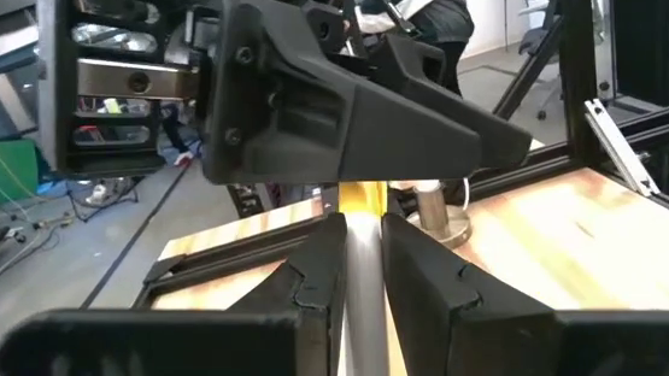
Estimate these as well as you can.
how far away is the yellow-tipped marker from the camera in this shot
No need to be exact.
106mm
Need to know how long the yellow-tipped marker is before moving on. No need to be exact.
13mm
